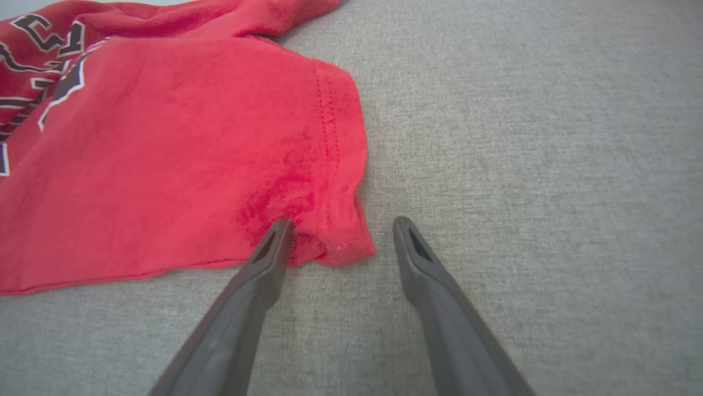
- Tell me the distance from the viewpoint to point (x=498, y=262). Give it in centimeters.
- 8.7cm
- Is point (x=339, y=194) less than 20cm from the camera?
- yes
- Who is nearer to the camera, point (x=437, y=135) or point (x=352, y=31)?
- point (x=437, y=135)
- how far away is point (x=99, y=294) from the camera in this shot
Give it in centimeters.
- 10.6cm
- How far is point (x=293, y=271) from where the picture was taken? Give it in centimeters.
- 10.0cm
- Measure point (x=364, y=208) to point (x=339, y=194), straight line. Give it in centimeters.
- 1.1cm
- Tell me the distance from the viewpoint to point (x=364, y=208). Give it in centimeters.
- 10.4cm
